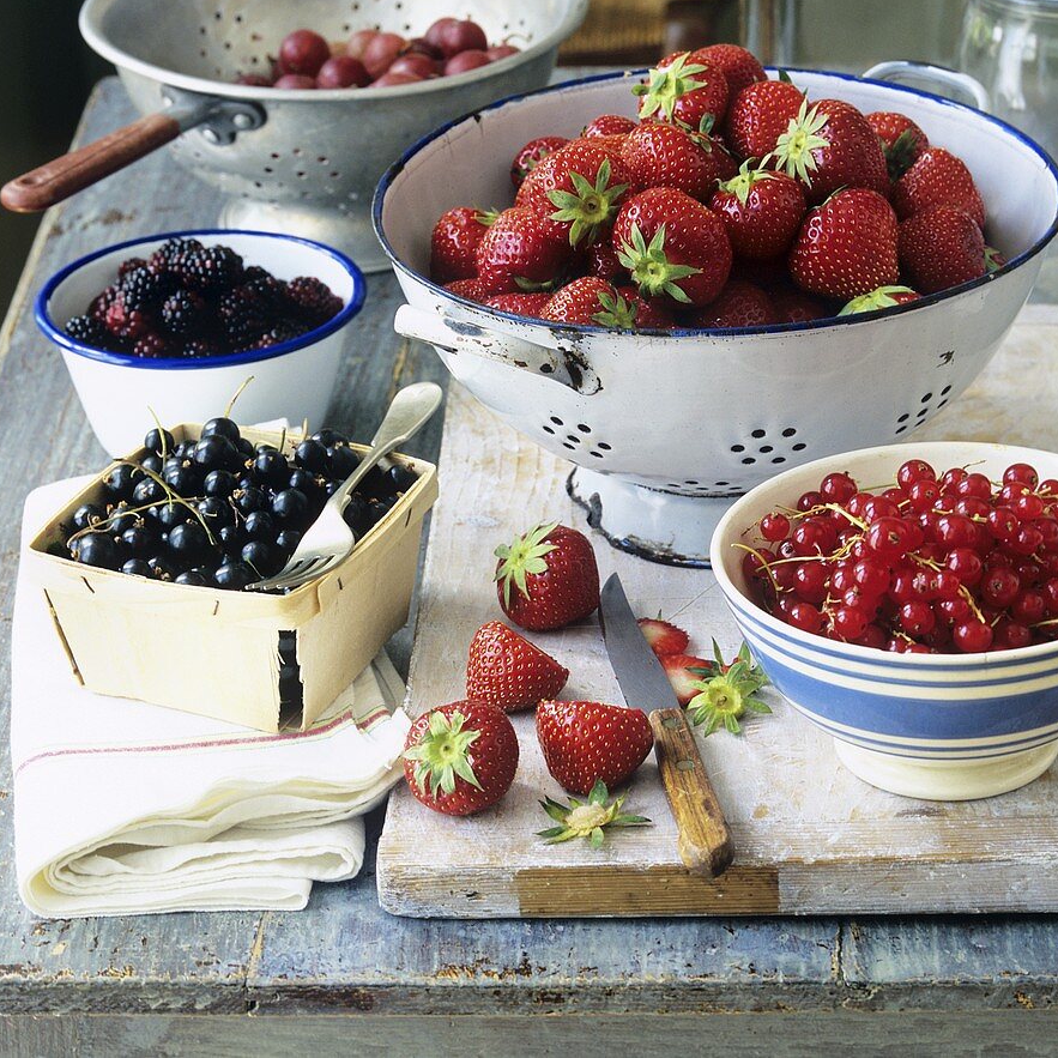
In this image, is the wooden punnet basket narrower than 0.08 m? No
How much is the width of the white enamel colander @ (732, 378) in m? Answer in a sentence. From the image, the width of the white enamel colander @ (732, 378) is estimated at 0.227 m.
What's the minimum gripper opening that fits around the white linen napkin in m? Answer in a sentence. Side to side, the width of the white linen napkin is about 0.121 m.
